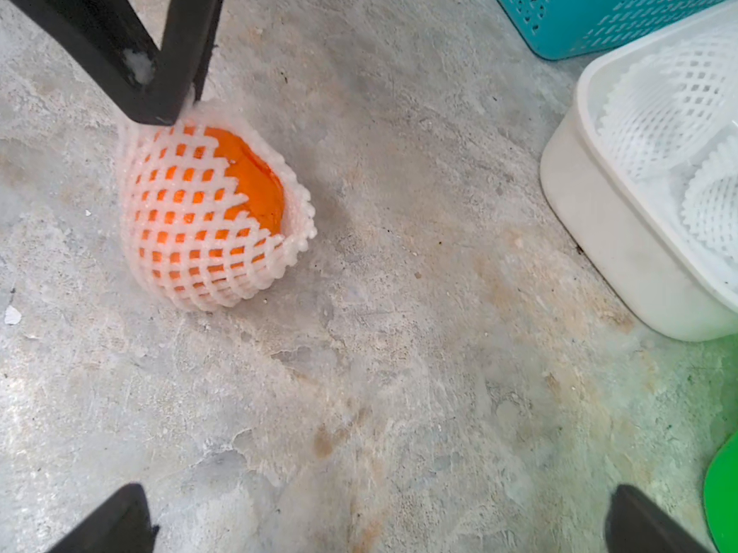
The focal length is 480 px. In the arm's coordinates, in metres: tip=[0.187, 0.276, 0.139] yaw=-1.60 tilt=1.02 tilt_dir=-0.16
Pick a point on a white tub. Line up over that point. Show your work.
White tub: at (630, 263)
Spot straight below the gripper: (305, 526)
Gap right in the picture ≈ 0.164 m
Gap up in the picture ≈ 0.118 m
Picture right, in the arm's axes = (cos(yaw), sin(yaw)) = (cos(-1.60), sin(-1.60)) = (-0.029, -1.000)
Picture up, in the arm's axes = (-sin(yaw), cos(yaw)) = (1.000, -0.029)
Move = gap right × picture right + gap up × picture up = 0.164 × (-0.029, -1.000) + 0.118 × (1.000, -0.029) = (0.113, -0.167) m
New position = tip + move = (0.187, 0.276) + (0.113, -0.167) = (0.300, 0.109) m
Length of the move = √(0.113² + (-0.167)²) = 0.202 m
Lined up to begin with (within 0.02 m)? 0.202 ≥ 0.02, so no
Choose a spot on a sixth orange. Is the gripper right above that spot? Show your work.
Sixth orange: at (258, 185)
Spot straight below the gripper: (305, 526)
Gap right in the picture ≈ -0.035 m
Gap up in the picture ≈ 0.109 m
Picture right, in the arm's axes = (cos(yaw), sin(yaw)) = (cos(-1.60), sin(-1.60)) = (-0.029, -1.000)
Picture up, in the arm's axes = (-sin(yaw), cos(yaw)) = (1.000, -0.029)
Move = gap right × picture right + gap up × picture up = -0.035 × (-0.029, -1.000) + 0.109 × (1.000, -0.029) = (0.110, 0.032) m
New position = tip + move = (0.187, 0.276) + (0.110, 0.032) = (0.297, 0.308) m
Length of the move = √(0.110² + 0.032²) = 0.115 m
Lined up (within 0.02 m)? 0.115 ≥ 0.02, so no
